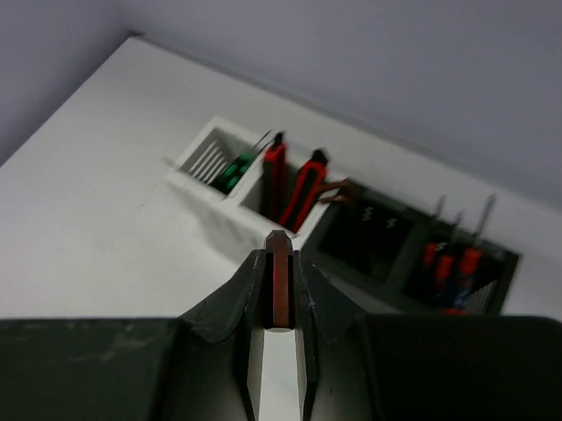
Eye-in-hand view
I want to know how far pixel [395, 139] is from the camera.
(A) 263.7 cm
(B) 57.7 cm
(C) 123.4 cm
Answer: B
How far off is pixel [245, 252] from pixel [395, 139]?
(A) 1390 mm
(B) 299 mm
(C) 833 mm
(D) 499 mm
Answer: B
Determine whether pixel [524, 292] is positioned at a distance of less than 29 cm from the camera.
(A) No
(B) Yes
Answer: A
